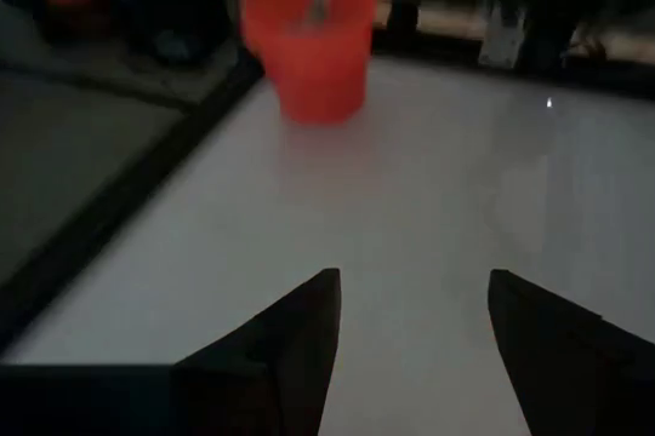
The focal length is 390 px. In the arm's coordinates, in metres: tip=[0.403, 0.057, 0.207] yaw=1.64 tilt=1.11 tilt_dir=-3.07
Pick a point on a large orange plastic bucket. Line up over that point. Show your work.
Large orange plastic bucket: at (315, 58)
Spot straight below the gripper: below the image
Error right in the image ~ -0.083 m
Error up in the image ~ 0.336 m
Image right, in the arm's axes = (cos(yaw), sin(yaw)) = (cos(1.64), sin(1.64)) = (-0.069, 0.998)
Image up, in the arm's axes = (-sin(yaw), cos(yaw)) = (-0.998, -0.069)
Move = error right * image right + error up * image up = -0.083 * (-0.069, 0.998) + 0.336 * (-0.998, -0.069) = (-0.330, -0.106) m
New position = tip + move = (0.403, 0.057) + (-0.330, -0.106) = (0.073, -0.049) m
Distance to move = sqrt((-0.330)**2 + (-0.106)**2) = 0.347 m
Lined up before moving (within 0.02 m)? 0.347 >= 0.02, so no
